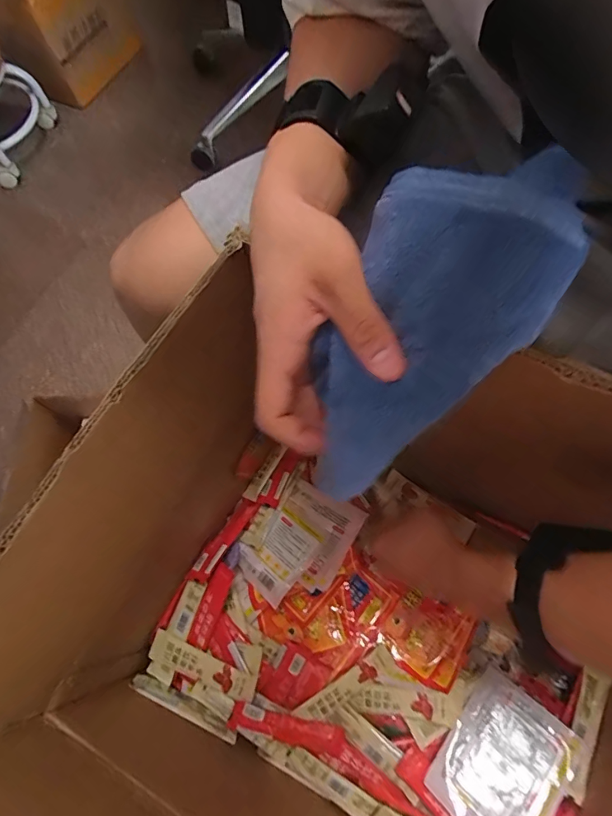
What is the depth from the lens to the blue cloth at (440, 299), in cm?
22.9
